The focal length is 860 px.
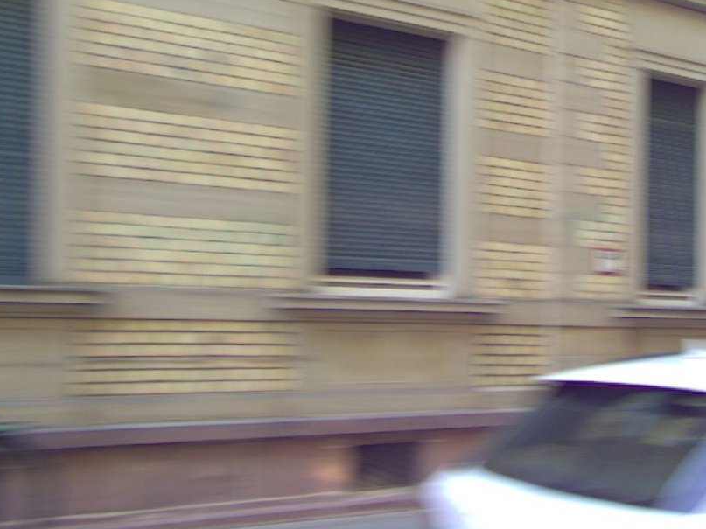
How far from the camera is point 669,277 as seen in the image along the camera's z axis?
7391mm

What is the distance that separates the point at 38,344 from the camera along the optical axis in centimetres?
542

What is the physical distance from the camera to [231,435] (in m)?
5.82

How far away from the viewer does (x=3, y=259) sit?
559 cm

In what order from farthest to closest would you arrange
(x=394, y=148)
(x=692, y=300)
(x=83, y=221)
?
(x=692, y=300)
(x=394, y=148)
(x=83, y=221)

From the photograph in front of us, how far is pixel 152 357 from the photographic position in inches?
224

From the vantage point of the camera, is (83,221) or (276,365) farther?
(276,365)

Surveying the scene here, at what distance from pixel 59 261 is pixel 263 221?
4.13 feet

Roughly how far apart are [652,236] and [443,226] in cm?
205

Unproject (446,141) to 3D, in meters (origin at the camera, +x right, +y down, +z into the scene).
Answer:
(0.74, -0.92, 6.67)

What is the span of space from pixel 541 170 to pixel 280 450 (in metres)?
2.92

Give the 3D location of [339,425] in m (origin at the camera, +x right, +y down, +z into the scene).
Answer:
(-0.08, 1.08, 6.03)

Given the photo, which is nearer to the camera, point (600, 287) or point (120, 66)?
point (120, 66)

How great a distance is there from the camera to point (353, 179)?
252 inches

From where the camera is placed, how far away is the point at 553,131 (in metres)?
6.79

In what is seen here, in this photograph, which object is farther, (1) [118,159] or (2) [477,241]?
(2) [477,241]

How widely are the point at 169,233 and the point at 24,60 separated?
1264 mm

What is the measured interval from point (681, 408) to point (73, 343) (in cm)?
402

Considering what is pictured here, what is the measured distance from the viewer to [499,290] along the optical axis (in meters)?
6.65

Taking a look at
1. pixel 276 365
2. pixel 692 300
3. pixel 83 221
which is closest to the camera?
pixel 83 221

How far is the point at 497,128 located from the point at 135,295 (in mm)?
2959

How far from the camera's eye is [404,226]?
6548mm

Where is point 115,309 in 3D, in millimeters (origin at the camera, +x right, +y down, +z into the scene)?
(-1441, 280, 5611)
